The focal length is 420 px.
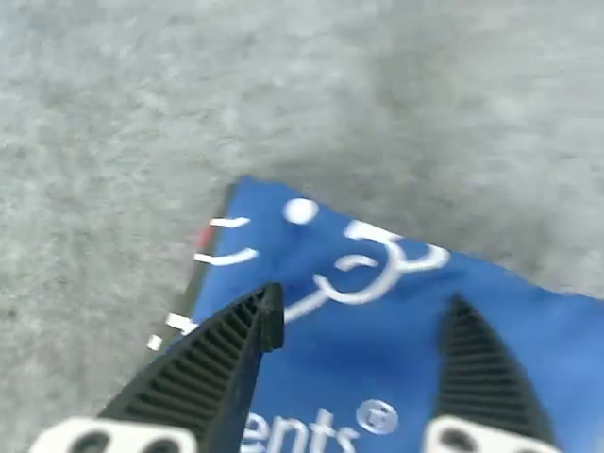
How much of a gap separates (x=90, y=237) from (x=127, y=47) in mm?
76

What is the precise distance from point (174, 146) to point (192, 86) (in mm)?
26

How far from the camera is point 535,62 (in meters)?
0.217

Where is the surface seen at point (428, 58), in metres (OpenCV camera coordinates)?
(0.056, -0.080, 0.202)

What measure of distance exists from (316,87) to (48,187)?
0.376 ft

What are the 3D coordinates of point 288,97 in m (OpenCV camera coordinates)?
(-0.010, -0.056, 0.184)

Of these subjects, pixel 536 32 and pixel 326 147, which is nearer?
pixel 326 147

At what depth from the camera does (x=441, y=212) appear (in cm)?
20.3

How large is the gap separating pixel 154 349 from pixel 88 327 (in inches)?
1.03

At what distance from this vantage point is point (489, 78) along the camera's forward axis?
0.210 metres

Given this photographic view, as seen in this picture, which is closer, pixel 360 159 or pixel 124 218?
pixel 124 218

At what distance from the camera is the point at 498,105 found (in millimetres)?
211

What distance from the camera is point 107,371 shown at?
167 mm

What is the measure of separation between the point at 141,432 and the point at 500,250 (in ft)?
0.614

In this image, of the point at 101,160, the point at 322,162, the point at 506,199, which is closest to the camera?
the point at 101,160

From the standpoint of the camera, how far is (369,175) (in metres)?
0.194

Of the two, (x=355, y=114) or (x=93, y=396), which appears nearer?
(x=93, y=396)

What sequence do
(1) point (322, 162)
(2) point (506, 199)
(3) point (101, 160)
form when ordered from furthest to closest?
(2) point (506, 199), (1) point (322, 162), (3) point (101, 160)

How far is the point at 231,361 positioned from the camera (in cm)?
9.7

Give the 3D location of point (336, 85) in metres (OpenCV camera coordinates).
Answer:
(0.011, -0.063, 0.189)

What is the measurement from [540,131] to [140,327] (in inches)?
8.27

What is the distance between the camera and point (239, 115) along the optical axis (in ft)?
0.587

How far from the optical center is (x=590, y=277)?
223 millimetres
